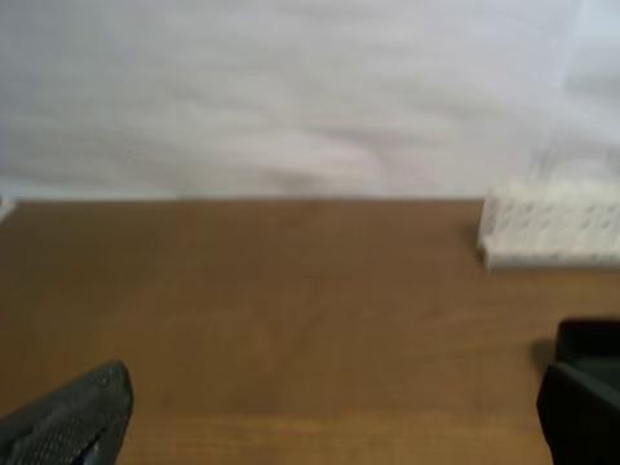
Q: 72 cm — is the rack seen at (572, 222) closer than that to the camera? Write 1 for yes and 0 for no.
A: 1
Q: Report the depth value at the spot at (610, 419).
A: 6.8 cm
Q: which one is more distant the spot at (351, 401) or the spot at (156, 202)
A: The spot at (156, 202)
